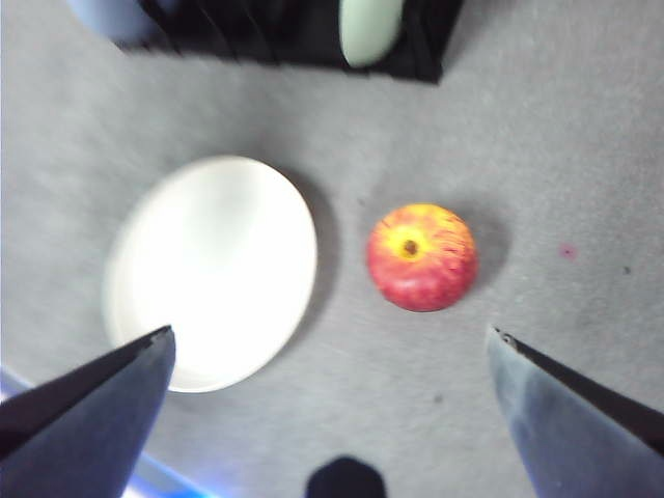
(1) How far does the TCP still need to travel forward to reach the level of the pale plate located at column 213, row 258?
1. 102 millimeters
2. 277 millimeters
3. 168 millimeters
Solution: 2.
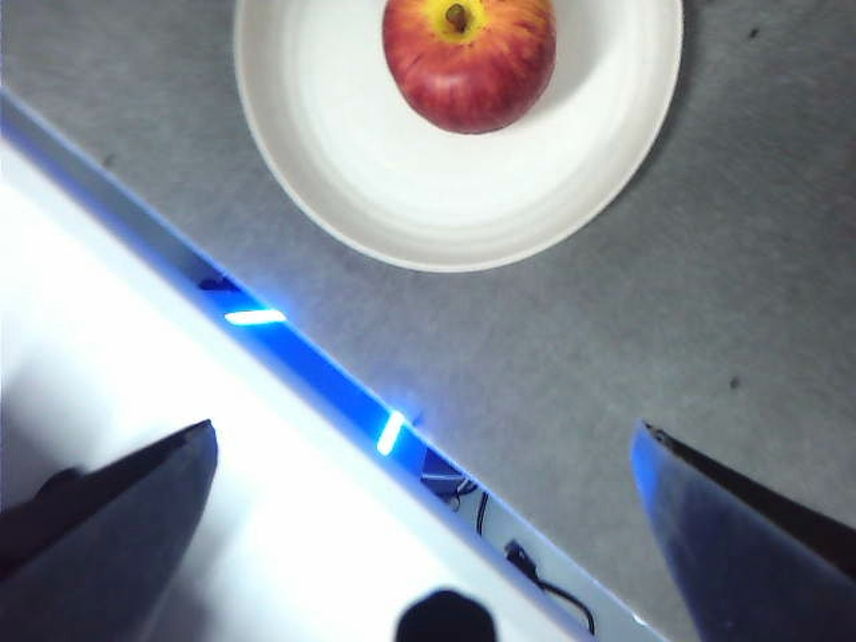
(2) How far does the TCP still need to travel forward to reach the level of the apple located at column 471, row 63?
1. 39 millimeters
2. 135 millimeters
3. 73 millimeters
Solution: 2.
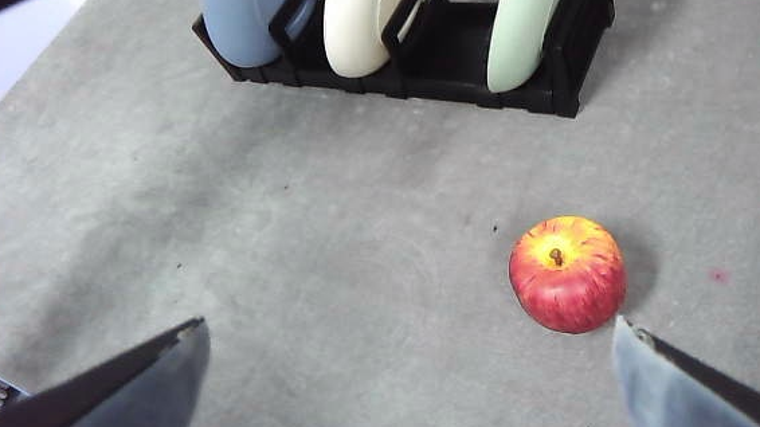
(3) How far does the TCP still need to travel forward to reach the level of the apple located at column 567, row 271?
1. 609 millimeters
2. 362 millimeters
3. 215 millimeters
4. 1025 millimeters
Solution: 3.
